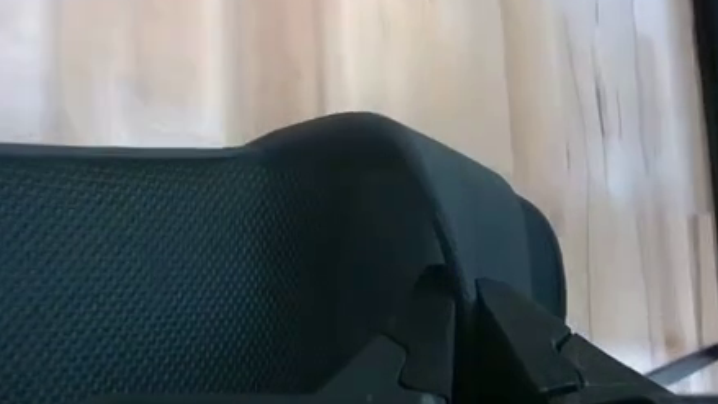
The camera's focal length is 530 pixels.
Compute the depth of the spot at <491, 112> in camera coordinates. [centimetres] The spot at <491, 112> sits about 22.9 cm away.
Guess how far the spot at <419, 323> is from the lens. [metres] The camera is 0.078 m from the spot at <419, 323>.
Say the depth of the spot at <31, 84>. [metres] Roughly 0.133 m from the viewpoint.
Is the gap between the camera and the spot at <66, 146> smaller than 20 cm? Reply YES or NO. YES
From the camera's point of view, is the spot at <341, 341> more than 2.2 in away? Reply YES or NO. YES
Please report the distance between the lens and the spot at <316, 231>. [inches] The camera is 5.3 in from the spot at <316, 231>.
